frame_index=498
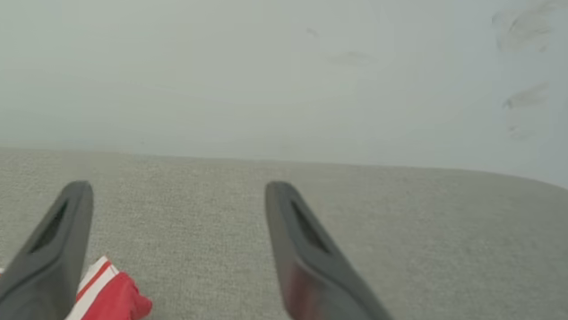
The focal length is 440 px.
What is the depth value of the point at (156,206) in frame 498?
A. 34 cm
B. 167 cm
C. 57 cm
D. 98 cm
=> A
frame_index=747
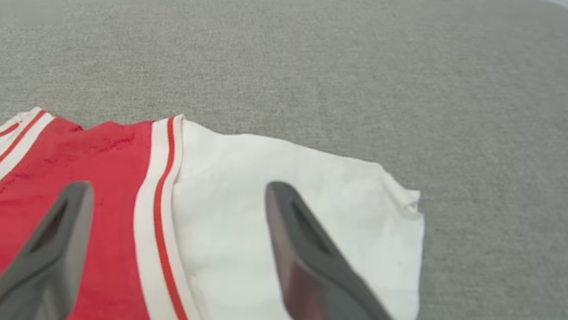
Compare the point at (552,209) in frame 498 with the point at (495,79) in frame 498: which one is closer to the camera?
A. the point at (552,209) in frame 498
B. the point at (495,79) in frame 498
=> A
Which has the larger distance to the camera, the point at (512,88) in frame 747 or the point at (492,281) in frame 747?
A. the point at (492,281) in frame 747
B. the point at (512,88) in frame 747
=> B
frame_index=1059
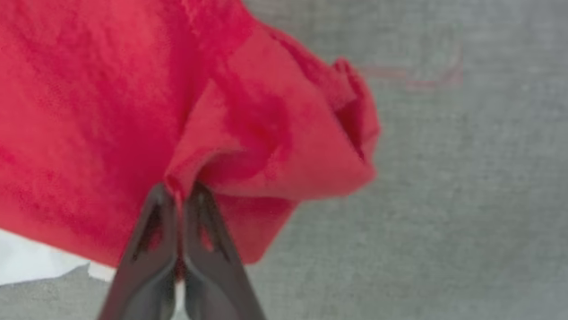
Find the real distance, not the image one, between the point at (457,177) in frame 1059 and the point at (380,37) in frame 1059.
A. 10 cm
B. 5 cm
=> B
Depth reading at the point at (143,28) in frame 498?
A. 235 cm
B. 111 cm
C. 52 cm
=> C
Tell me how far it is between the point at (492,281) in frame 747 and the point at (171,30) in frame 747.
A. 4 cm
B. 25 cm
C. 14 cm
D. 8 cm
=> B
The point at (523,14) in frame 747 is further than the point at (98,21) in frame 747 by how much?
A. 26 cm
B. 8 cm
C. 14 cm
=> B
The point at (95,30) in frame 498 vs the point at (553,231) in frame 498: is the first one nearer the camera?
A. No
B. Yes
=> A
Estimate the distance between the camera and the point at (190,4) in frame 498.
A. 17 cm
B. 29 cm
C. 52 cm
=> C
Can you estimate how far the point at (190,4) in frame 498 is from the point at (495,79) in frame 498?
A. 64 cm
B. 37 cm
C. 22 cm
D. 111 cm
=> B
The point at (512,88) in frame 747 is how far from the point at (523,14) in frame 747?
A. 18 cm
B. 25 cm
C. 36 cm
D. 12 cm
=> D
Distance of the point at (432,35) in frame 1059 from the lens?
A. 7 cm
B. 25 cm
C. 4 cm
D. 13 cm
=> D
